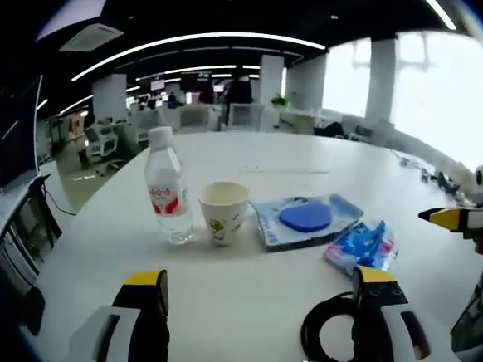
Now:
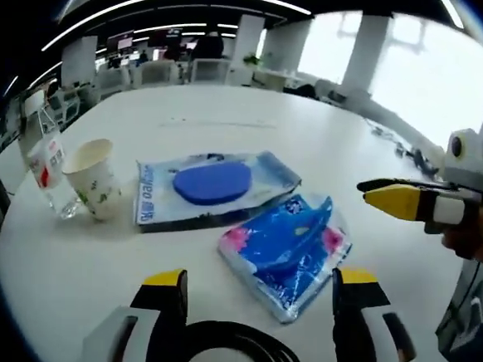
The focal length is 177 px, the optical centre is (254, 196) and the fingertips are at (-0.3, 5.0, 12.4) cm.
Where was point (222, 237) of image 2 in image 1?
[326, 251]
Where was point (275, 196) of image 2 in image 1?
[349, 224]
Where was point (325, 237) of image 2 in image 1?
[382, 247]
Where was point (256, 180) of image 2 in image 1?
[334, 214]
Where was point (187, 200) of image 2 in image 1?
[294, 229]
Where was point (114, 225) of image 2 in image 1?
[236, 248]
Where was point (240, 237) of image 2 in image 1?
[336, 251]
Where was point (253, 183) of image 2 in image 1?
[333, 217]
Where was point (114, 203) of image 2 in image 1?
[240, 232]
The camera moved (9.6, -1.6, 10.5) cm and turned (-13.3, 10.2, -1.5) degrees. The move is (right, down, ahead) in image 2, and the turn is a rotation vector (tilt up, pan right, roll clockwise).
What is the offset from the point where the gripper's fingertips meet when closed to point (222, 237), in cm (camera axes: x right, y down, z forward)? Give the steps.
Same point in image 1: (326, 251)
Lens distortion: too large to triangulate
Estimated depth ≈ 17.1 cm
Right of the camera = (x - centre x) · depth / focal length = (222 - 254) · 17.1 / 177 = -3.1 cm
Down from the camera = (y - centre y) · depth / focal length = (237 - 196) · 17.1 / 177 = 4.0 cm
From the fingertips = (right, down, depth) - fingertips = (-3.1, 4.0, 17.1) - (-0.3, 5.0, 12.4) = (-2.8, -1.0, 4.7) cm
Between the fingers? no
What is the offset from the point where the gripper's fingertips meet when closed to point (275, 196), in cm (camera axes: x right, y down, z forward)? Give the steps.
Same point in image 1: (349, 224)
Lens distortion: too large to triangulate
Estimated depth ≈ 21.7 cm
Right of the camera = (x - centre x) · depth / focal length = (275 - 254) · 21.7 / 177 = 2.6 cm
Down from the camera = (y - centre y) · depth / focal length = (196 - 196) · 21.7 / 177 = 0.0 cm
From the fingertips = (right, down, depth) - fingertips = (2.6, 0.0, 21.7) - (-0.3, 5.0, 12.4) = (2.9, -5.0, 9.3) cm
Between the fingers? no
